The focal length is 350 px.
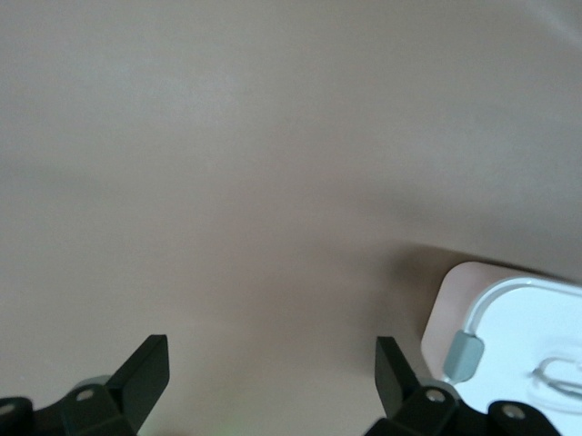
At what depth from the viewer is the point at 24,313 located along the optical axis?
1.937 feet

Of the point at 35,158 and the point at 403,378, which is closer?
the point at 403,378

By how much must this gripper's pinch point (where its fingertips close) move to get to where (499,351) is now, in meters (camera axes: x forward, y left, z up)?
(0.279, -0.271, -0.103)

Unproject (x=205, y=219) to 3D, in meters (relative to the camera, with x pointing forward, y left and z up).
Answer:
(0.558, 0.139, 0.004)

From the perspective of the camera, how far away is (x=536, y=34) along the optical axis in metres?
0.503

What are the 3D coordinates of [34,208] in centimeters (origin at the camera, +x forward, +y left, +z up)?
(55.1, 40.9, 2.1)

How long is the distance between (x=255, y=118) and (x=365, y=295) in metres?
0.336

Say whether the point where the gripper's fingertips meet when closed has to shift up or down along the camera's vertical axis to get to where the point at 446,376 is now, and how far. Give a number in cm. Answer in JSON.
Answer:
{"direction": "down", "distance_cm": 13.9}

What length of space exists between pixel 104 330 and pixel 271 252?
32.1 centimetres

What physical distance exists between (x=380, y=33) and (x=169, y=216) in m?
0.417

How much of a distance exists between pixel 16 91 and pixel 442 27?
623mm

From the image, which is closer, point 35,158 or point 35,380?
point 35,158

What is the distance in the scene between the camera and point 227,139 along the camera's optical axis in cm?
53.1

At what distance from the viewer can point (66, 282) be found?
579 mm

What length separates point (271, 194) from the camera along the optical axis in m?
0.551

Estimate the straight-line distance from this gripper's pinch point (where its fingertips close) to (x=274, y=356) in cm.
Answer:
48.3

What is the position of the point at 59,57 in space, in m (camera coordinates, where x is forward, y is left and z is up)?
(0.502, 0.337, 0.236)

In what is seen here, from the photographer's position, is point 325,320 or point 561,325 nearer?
point 561,325

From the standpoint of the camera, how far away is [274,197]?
0.552 meters

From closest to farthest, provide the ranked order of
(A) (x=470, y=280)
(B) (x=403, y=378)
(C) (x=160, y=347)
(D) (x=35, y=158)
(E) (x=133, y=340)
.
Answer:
(B) (x=403, y=378), (C) (x=160, y=347), (A) (x=470, y=280), (D) (x=35, y=158), (E) (x=133, y=340)

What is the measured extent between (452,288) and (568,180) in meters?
0.258

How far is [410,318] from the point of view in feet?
1.972

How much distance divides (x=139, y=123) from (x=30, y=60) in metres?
0.171

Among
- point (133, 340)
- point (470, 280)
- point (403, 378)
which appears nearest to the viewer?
point (403, 378)

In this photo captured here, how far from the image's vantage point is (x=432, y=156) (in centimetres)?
54.1

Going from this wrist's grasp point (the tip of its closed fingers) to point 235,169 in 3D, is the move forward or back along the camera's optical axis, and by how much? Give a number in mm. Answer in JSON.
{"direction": "forward", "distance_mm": 377}

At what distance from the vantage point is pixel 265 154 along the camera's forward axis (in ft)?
1.761
